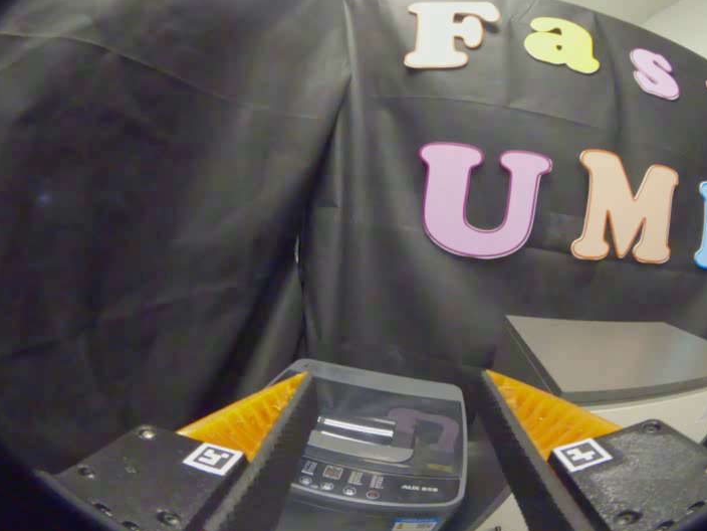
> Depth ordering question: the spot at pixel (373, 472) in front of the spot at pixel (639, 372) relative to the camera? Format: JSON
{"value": false}
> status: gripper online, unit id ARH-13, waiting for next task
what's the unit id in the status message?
ARH-13
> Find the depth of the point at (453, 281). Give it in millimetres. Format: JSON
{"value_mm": 748}
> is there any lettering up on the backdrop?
yes, there is
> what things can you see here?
a black cloth backdrop with colourful letters, a dark machine with a see-through lid and buttons, a grey-topped boxy thing, and two gripper fingers with orange parts.
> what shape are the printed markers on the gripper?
square
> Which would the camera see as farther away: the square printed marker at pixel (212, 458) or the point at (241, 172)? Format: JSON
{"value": "point at (241, 172)"}
